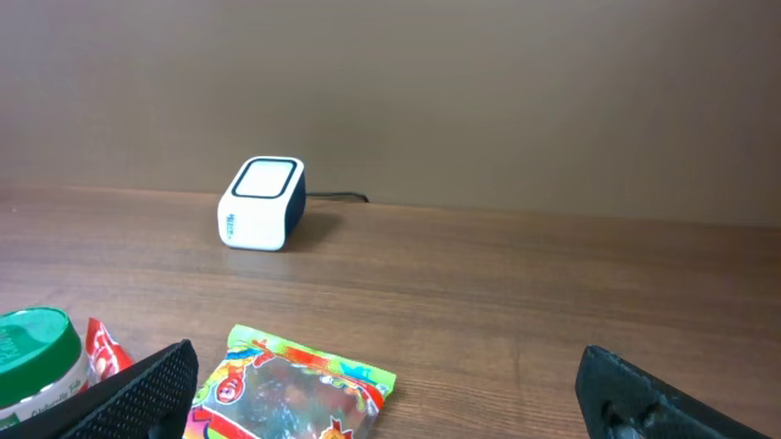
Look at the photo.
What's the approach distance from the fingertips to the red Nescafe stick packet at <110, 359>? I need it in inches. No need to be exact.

About 6 inches, forward only.

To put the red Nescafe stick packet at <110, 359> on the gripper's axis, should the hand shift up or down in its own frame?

Go down.

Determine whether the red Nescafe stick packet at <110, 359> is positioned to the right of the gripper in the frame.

nope

